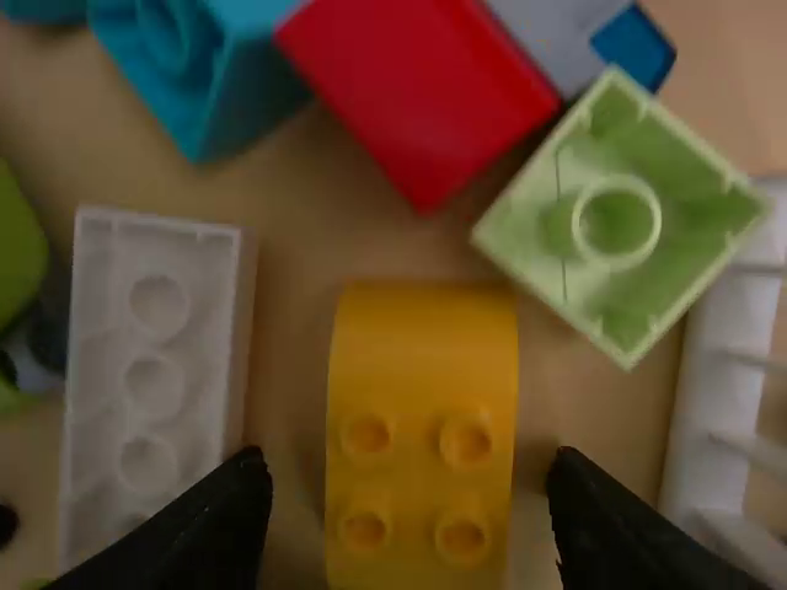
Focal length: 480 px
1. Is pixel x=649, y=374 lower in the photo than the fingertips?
no
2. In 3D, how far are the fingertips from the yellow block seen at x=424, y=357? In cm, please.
3.0
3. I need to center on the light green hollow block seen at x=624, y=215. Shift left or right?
right
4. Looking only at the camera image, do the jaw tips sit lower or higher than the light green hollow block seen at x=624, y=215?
lower
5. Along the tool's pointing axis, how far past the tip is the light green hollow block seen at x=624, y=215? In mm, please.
5
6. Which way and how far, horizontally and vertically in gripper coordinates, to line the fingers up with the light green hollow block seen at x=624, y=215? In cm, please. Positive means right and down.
(3.5, -5.1)
